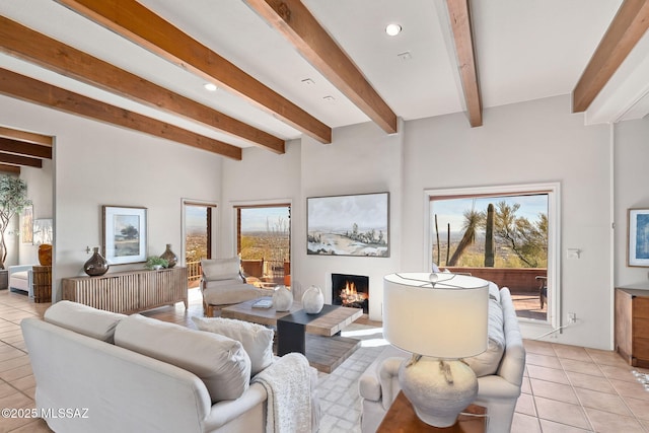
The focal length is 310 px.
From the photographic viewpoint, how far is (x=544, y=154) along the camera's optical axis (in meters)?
3.87

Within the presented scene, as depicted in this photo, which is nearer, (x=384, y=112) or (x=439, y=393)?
(x=439, y=393)

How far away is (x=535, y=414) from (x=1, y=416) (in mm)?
4065

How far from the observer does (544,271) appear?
13.6 ft

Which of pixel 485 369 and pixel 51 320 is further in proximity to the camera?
pixel 51 320

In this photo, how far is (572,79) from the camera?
3.38m

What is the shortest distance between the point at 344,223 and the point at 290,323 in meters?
2.18

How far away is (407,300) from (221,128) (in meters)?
4.08

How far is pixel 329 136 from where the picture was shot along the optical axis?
504cm

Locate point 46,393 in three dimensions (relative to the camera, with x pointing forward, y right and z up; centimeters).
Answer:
(212, -191, -122)

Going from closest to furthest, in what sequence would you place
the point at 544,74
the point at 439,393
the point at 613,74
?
1. the point at 439,393
2. the point at 613,74
3. the point at 544,74

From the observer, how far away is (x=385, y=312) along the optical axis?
1.38 meters

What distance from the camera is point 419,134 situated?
4598 mm

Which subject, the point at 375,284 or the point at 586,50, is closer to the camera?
the point at 586,50

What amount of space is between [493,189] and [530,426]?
2755mm

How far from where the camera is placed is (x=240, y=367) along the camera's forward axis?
1535 mm

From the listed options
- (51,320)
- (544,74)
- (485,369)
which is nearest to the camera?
(485,369)

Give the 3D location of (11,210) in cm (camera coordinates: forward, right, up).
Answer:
(700, -707, 14)

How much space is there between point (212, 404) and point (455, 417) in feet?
3.70

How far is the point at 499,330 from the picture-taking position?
1950 millimetres

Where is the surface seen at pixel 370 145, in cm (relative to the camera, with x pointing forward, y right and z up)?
(478, 71, 110)

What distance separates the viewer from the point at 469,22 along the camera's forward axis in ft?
7.13

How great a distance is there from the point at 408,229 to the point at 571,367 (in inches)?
93.1
